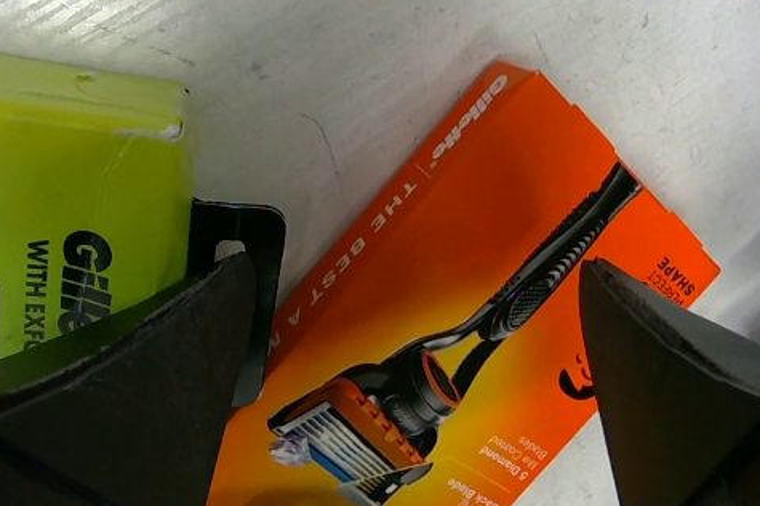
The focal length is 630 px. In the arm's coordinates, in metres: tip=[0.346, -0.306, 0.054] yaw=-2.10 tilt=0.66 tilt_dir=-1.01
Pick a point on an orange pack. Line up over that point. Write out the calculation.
Orange pack: pixel (429, 381)
Where the gripper would land: (404, 247)
Error right in the picture: about 0.008 m
Error up in the picture: about -0.043 m
Picture right, in the arm's axes = (cos(yaw), sin(yaw)) = (cos(-2.10), sin(-2.10)) = (-0.505, -0.863)
Picture up, in the arm's axes = (-sin(yaw), cos(yaw)) = (0.863, -0.505)
Move = error right * picture right + error up * picture up = 0.008 * (-0.505, -0.863) + (-0.043) * (0.863, -0.505) = (-0.041, 0.015) m
New position = tip + move = (0.346, -0.306) + (-0.041, 0.015) = (0.305, -0.291) m
Distance to move = sqrt((-0.041)^2 + 0.015^2) = 0.044 m
Lined up before moving (within 0.02 m)? 0.044 >= 0.02, so no
